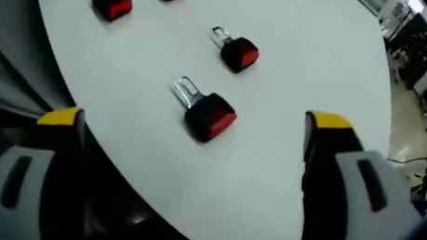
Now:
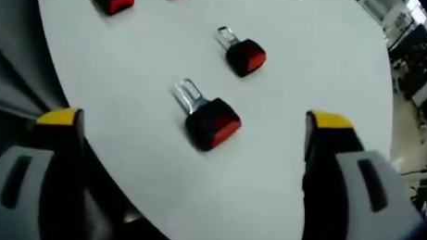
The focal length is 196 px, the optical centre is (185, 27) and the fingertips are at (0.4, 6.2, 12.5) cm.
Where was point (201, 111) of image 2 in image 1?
[199, 106]
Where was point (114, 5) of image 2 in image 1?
[113, 11]
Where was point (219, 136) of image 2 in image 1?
[216, 128]
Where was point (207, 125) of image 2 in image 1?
[206, 119]
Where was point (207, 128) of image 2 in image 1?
[205, 121]
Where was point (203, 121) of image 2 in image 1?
[200, 115]
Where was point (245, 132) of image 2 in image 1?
[241, 125]
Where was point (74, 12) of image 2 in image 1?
[75, 19]
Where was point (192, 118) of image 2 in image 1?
[190, 112]
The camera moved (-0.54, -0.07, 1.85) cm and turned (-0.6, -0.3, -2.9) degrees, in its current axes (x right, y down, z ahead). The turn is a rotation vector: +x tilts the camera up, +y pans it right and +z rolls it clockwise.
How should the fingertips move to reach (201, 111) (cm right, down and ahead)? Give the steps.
In image 1: (199, 106)
Lens distortion: small
Corrected for the turn = (199, 106) rotated by (0.6, 0.3, 2.9) degrees = (196, 104)
Disparity in y = 104 - 111 = -7 px, too small to triangulate
Depth by eye: about 20.0 cm
Right of the camera: about 1.8 cm
Down from the camera: about 9.2 cm
From the fingertips = (right, down, depth) - fingertips = (1.8, 9.2, 20.0) - (0.4, 6.2, 12.5) = (1.4, 3.0, 7.5) cm
Would closing now pinch that exact spot? no
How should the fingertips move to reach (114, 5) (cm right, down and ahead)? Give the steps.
In image 1: (113, 11)
Lens distortion: small
Corrected for the turn = (113, 11) rotated by (0.6, 0.3, 2.9) degrees = (115, 5)
Disparity in x = 115 - 114 = 1 px, too small to triangulate
Depth by eye: about 28.3 cm
Right of the camera: about -10.8 cm
Down from the camera: about -3.4 cm
From the fingertips = (right, down, depth) - fingertips = (-10.8, -3.4, 28.3) - (0.4, 6.2, 12.5) = (-11.2, -9.6, 15.8) cm
Would closing now pinch that exact spot? no
